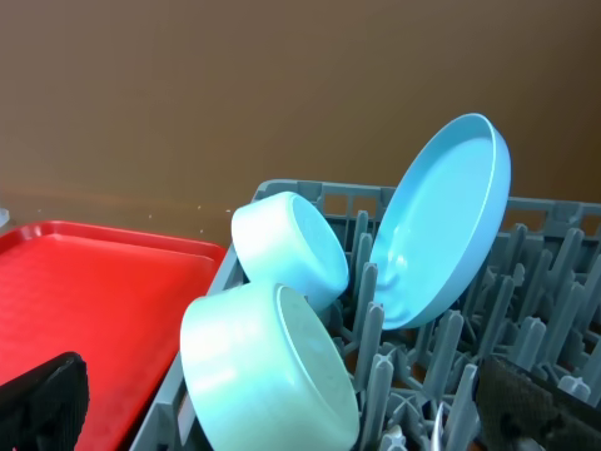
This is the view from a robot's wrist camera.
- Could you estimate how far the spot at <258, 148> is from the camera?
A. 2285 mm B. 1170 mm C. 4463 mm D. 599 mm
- D. 599 mm
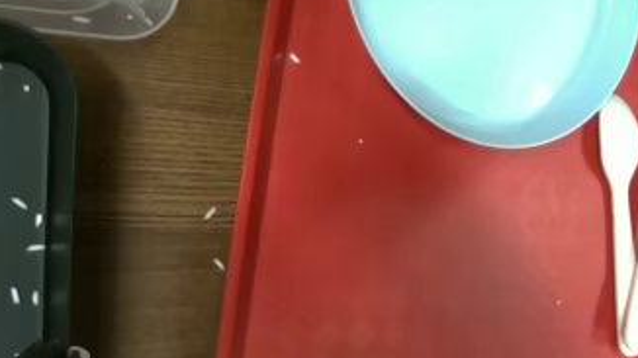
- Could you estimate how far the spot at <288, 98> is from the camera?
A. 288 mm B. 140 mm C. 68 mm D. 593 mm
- A. 288 mm
